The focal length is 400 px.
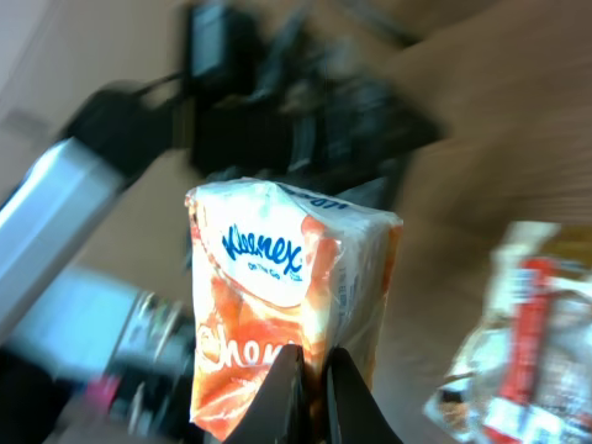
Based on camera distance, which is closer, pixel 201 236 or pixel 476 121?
pixel 201 236

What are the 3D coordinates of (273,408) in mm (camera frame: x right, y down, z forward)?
(-3, 30, 64)

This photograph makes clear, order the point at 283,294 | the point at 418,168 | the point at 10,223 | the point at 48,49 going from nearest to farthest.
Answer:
the point at 283,294, the point at 10,223, the point at 418,168, the point at 48,49

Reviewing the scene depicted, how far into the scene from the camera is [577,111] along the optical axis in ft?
1.289

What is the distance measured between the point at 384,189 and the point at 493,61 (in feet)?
0.829

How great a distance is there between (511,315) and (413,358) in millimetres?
150

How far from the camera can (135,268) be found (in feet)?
2.915

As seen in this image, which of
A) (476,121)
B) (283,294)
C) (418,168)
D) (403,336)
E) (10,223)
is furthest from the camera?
(418,168)

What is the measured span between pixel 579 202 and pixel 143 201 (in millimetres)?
783

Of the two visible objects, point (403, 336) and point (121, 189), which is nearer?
point (121, 189)

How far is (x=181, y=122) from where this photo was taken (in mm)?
311

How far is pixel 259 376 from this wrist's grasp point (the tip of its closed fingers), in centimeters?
1.8

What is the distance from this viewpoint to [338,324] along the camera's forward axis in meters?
0.086

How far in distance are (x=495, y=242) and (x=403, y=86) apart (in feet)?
1.559

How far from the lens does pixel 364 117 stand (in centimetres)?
31.8

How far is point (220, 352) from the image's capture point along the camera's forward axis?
111 millimetres

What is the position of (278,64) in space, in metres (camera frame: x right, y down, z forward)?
(-0.014, -0.131, 0.333)

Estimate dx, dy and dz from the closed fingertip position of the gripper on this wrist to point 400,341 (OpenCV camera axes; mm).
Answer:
(129, 118, 411)

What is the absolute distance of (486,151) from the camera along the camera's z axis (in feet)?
1.629

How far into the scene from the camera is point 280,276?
0.095 meters

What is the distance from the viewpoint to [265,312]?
99 millimetres

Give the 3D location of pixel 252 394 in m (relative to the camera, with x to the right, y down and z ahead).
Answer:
(-0.011, 0.045, 0.105)

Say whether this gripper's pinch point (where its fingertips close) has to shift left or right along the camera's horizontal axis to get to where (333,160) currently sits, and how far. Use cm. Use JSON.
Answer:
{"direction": "right", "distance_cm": 2.5}

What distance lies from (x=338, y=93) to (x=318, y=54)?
0.046 metres

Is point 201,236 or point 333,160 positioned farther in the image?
point 333,160

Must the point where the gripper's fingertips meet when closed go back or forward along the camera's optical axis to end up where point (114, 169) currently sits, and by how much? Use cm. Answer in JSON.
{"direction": "forward", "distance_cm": 20.0}

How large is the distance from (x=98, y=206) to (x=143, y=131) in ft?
0.210
